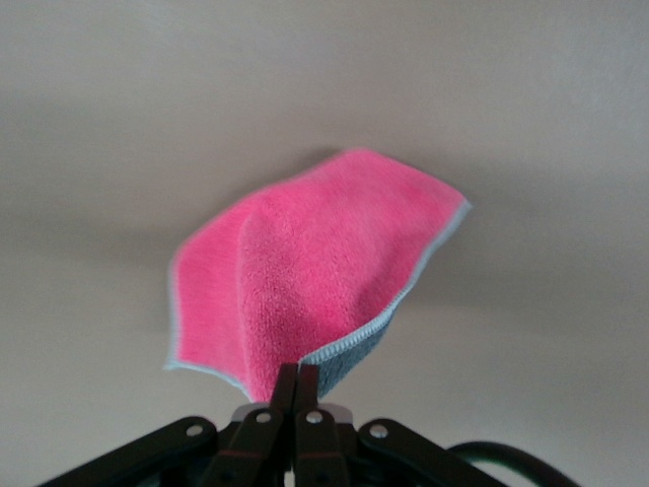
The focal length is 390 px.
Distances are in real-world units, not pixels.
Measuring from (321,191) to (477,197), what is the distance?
0.444 ft

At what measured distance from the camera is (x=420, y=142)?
312 mm

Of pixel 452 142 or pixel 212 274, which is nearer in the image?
pixel 212 274

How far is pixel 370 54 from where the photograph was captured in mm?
290

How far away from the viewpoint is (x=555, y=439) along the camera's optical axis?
0.426 meters

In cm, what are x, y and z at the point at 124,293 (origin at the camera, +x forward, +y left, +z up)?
(36.7, 19.1, -4.6)

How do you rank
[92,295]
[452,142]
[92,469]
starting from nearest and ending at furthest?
1. [92,469]
2. [452,142]
3. [92,295]

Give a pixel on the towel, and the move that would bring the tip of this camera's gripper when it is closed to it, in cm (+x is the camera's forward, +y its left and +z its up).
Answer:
(304, 279), offset (7.9, 0.3, 3.9)

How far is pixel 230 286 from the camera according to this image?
275 millimetres

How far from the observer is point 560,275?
353 mm

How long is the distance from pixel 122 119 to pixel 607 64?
0.374 meters

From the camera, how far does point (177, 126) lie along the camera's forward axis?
31.0 cm

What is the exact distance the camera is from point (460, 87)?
29.7 cm

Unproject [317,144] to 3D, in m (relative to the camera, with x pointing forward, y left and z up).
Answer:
(0.314, 0.007, 0.080)

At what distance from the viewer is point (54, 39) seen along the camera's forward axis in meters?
0.289

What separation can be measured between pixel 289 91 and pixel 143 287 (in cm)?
22.2

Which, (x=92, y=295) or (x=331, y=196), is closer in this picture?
(x=331, y=196)

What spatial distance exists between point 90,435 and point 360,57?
0.479m
